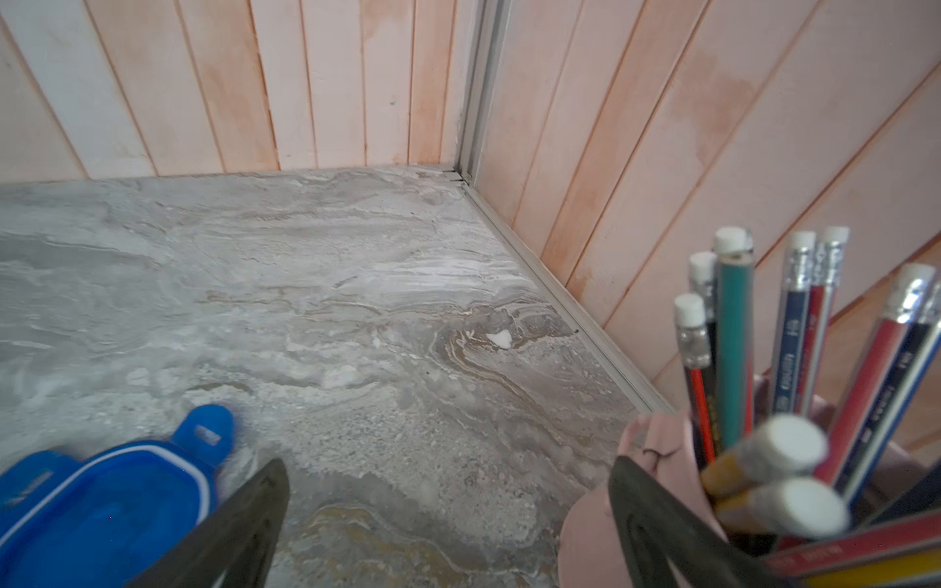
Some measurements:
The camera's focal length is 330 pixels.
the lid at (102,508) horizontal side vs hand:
left
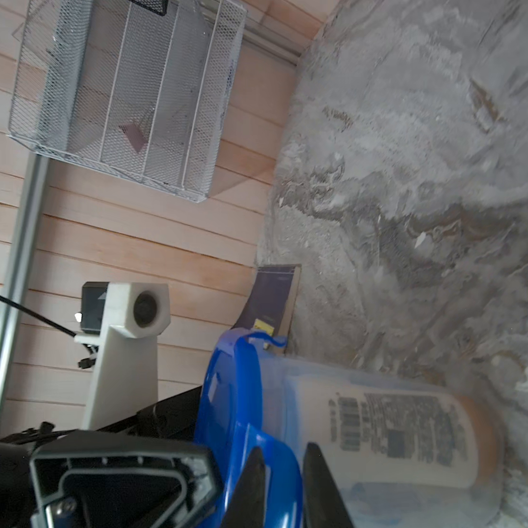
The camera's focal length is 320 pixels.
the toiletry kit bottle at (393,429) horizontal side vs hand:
right
